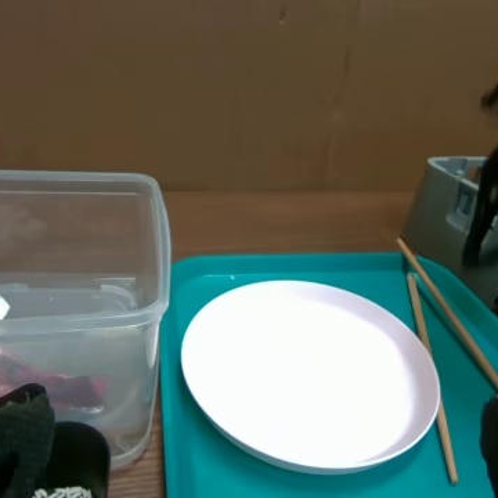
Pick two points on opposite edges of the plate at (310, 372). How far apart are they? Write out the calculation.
True span ≈ 18.1 cm
Edges: (184, 335), (433, 418)
Span in pixels = √((433 - 184)² + (418 - 335)²) = 262 px
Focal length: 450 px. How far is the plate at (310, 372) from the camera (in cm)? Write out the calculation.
Depth = focal length · true span / span in pixels = 450 · 18.1 / 262 = 31.1 cm
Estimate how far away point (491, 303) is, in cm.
45.0
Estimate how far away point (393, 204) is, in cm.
66.3
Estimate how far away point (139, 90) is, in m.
0.533
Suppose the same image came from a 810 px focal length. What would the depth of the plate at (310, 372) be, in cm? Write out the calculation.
Depth = focal length · true span / span in pixels = 810 · 18.1 / 262 = 56.0 cm
